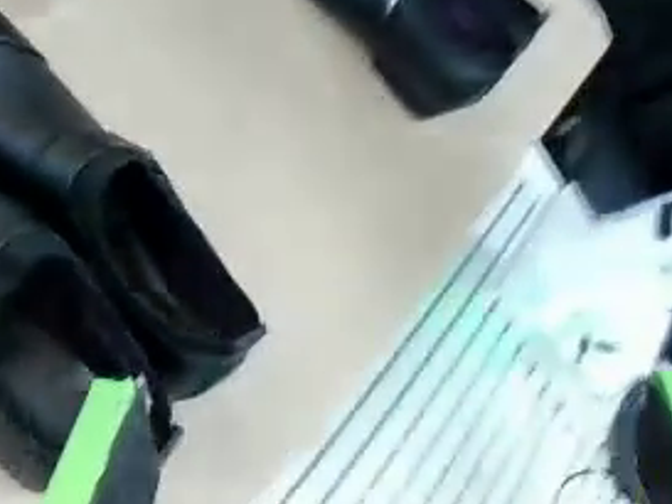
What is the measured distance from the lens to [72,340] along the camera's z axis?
1.351ft

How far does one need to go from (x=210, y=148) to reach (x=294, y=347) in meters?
0.140

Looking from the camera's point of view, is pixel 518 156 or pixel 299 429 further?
pixel 518 156

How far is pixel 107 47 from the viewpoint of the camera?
0.537 metres

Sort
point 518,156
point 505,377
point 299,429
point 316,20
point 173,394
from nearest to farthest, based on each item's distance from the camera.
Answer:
point 173,394 → point 299,429 → point 316,20 → point 518,156 → point 505,377

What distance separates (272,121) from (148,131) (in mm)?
104

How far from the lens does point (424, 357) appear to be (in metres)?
0.859

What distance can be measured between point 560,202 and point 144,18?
662mm

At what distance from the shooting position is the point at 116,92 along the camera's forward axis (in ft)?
1.761

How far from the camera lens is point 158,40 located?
1.860ft

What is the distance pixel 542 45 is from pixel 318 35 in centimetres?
33.1

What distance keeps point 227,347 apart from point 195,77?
230mm

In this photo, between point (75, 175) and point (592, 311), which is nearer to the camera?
point (75, 175)

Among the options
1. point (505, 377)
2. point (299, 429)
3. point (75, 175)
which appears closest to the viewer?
point (75, 175)

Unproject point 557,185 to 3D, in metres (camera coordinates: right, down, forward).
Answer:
(0.283, -0.083, 1.114)

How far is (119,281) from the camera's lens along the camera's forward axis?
40.7 centimetres

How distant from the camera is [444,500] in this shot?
824mm

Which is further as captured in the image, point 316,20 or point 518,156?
point 518,156

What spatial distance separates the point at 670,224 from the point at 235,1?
0.528 meters

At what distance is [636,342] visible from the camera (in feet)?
3.269

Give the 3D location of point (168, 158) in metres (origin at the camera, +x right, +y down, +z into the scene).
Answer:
(-0.106, -0.057, 0.552)

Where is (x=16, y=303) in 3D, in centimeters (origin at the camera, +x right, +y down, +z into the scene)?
(-14.5, 2.6, 38.7)

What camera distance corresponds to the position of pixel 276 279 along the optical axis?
586mm
